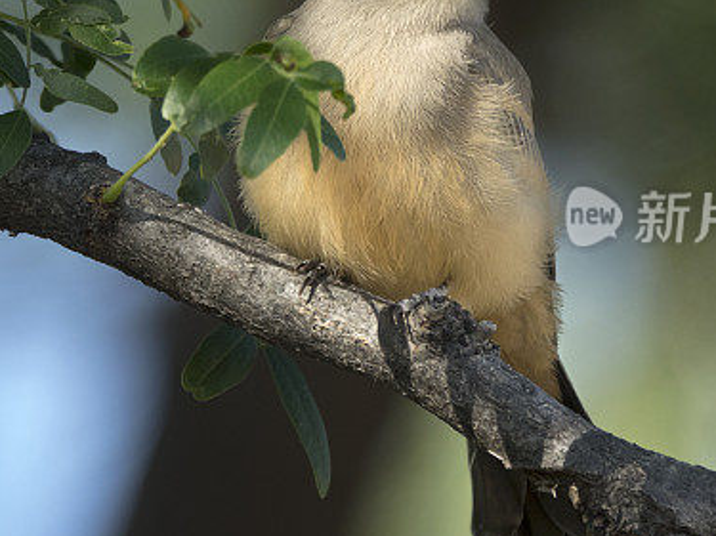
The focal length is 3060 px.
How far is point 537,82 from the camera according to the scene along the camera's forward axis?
40.9 feet

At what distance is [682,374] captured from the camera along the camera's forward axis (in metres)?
14.7

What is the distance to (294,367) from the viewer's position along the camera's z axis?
6149 millimetres

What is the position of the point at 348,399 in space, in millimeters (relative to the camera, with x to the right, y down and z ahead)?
(-35, 473, 11003)

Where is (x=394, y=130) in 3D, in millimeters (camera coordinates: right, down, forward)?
(86, -324, 7225)

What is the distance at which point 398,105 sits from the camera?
7.33 metres

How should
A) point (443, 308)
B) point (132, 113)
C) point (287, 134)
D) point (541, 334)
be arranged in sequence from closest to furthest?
point (287, 134)
point (443, 308)
point (541, 334)
point (132, 113)

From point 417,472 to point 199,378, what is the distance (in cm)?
878

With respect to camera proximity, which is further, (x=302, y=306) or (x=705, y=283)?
(x=705, y=283)

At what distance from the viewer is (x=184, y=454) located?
36.4 ft

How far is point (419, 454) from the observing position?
14.8 m

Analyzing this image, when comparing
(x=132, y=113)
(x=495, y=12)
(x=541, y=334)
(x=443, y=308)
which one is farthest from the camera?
(x=132, y=113)

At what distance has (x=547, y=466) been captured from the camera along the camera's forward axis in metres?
5.18

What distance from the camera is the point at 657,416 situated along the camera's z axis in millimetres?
14684

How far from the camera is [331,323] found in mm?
5486

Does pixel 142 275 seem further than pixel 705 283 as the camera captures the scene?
No

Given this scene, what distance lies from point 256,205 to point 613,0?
6.15m

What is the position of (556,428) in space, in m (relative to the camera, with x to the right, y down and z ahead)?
(0.34, 0.27, 5.21)

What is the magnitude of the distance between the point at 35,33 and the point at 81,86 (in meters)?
0.44

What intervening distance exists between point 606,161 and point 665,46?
2.11 feet

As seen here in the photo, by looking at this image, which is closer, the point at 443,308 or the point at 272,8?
the point at 443,308

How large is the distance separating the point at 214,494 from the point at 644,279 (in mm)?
4015

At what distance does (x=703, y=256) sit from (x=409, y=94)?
7418 millimetres
